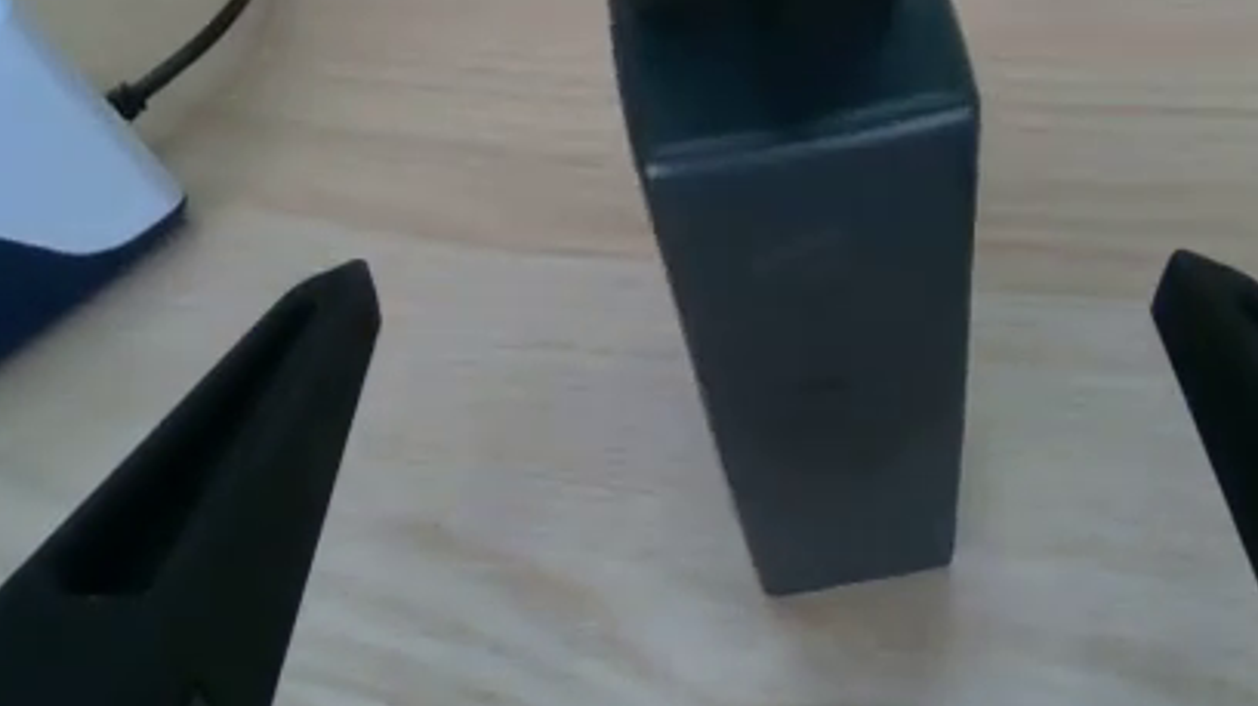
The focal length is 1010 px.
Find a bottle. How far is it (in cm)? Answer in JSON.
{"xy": [787, 38], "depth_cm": 10.5}
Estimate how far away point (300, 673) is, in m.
0.182
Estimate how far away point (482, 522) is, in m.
0.197
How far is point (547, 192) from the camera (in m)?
0.253
